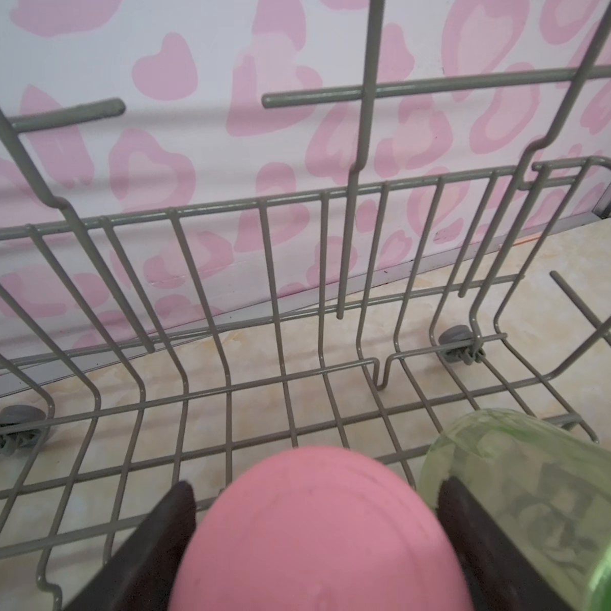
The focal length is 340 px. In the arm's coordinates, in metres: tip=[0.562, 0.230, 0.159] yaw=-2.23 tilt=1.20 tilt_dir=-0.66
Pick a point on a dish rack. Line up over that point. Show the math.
Dish rack: at (15, 427)
Where the gripper would land: (309, 503)
Gap right in the image ≈ -0.192 m
Gap up in the image ≈ 0.071 m
Image right, in the arm's axes = (cos(yaw), sin(yaw)) = (cos(-2.23), sin(-2.23)) = (-0.612, -0.790)
Image up, in the arm's axes = (-sin(yaw), cos(yaw)) = (0.790, -0.612)
Move = gap right × image right + gap up × image up = -0.192 × (-0.612, -0.790) + 0.071 × (0.790, -0.612) = (0.174, 0.108) m
New position = tip + move = (0.562, 0.230) + (0.174, 0.108) = (0.736, 0.338) m
Length of the move = √(0.174² + 0.108²) = 0.205 m
Already lined up (within 0.02 m)? 0.205 ≥ 0.02, so no
